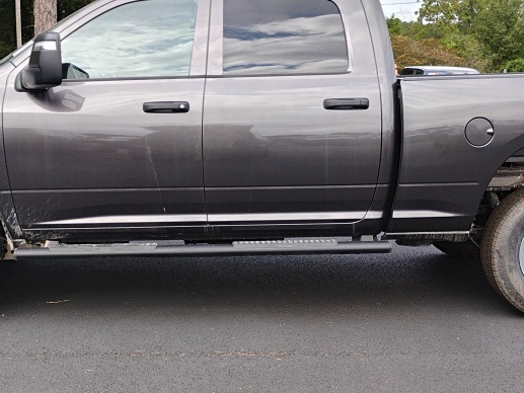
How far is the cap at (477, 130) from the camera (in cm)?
489.4
